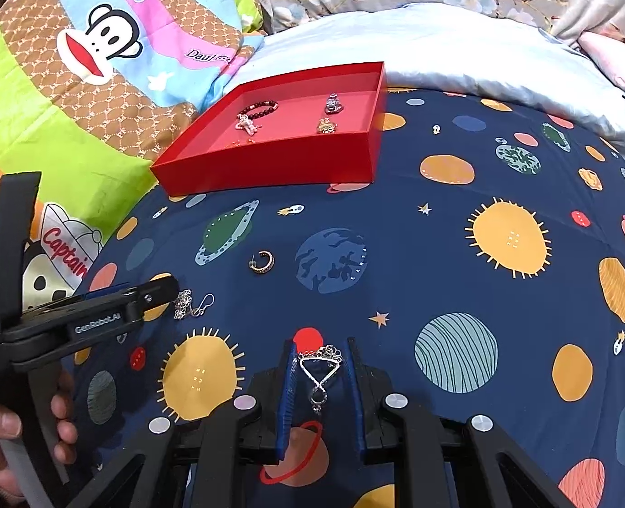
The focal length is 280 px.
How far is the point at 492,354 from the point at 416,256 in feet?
0.268

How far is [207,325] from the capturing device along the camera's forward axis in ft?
0.608

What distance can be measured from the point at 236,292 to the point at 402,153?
0.643 ft

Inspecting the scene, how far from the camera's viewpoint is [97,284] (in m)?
0.254

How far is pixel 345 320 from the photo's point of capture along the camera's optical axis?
16.5 centimetres

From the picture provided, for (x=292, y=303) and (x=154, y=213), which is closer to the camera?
(x=292, y=303)

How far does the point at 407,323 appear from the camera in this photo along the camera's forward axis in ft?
0.504

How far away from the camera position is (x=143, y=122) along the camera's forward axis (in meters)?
0.384

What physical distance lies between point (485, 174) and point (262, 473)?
28.1 centimetres

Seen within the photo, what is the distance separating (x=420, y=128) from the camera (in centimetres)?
27.7

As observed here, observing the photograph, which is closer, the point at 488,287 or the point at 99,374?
the point at 488,287

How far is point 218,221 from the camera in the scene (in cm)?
24.9

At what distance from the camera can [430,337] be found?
5.68 inches

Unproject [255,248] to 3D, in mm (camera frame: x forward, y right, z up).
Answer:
(220, -45, 5)

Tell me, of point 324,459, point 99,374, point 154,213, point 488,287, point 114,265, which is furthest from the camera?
point 154,213

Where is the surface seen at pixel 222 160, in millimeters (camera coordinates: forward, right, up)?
(246, -85, 89)

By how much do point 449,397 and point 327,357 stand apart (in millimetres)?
73

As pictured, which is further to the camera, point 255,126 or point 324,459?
point 255,126

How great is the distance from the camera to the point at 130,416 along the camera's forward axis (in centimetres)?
15.1

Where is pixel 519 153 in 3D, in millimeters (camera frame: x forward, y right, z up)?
(222, 213, 111)

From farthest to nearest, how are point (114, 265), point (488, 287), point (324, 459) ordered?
1. point (114, 265)
2. point (488, 287)
3. point (324, 459)

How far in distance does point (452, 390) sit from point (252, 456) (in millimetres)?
111

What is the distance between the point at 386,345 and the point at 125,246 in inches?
11.78
